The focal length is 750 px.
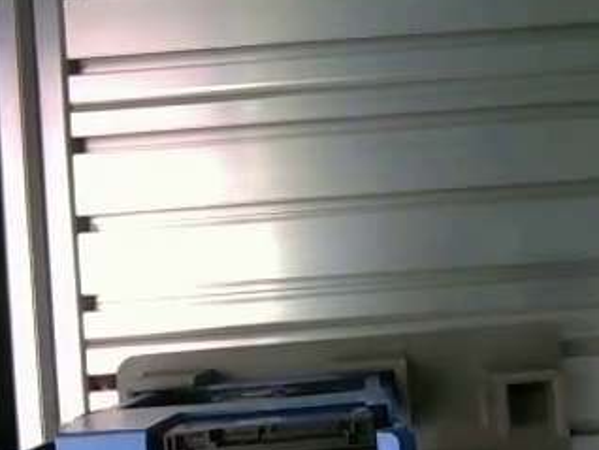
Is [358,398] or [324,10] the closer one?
[358,398]

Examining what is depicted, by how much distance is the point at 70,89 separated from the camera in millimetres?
390

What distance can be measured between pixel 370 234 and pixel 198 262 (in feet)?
0.28

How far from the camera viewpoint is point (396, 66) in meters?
0.38

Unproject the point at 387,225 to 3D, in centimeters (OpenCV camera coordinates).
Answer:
(4.4, 0.0, 36.8)

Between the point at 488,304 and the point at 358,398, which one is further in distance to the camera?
the point at 488,304

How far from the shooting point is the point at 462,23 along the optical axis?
37.4cm

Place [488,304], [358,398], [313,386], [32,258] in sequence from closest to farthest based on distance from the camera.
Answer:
[358,398], [313,386], [488,304], [32,258]

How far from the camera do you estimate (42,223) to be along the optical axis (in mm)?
387

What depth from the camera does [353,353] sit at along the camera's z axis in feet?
1.18

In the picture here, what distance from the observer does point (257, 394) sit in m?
0.30

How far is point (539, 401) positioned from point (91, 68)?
0.898 ft

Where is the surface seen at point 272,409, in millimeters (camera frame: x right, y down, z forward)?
(-9, 61, 244)

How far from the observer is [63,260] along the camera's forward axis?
0.38 metres

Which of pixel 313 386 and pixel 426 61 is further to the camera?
pixel 426 61

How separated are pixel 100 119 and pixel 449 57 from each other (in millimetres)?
176

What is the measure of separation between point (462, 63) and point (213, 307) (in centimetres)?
17.3

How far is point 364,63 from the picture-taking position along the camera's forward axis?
37.7 cm

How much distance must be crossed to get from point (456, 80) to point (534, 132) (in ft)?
0.15

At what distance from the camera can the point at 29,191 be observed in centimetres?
38.7

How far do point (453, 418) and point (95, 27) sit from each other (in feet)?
0.86

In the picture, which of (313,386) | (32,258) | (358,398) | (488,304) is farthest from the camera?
(32,258)

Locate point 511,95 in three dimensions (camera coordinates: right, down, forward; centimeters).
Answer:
(10.6, -6.5, 36.8)
